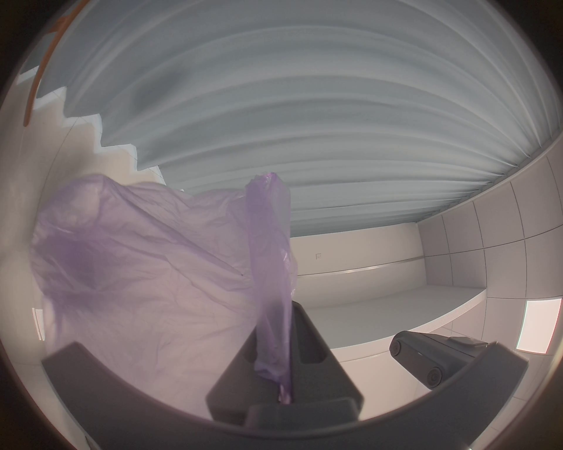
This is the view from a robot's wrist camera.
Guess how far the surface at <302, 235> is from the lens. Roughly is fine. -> Estimated at 88 in.
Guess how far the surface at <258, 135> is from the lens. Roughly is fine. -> Estimated at 18 in.
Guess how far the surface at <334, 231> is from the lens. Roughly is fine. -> Estimated at 85 in.
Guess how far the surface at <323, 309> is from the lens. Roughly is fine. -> Estimated at 77 in.
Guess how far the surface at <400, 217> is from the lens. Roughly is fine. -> Estimated at 68 in.
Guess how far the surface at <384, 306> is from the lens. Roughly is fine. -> Estimated at 60 in.
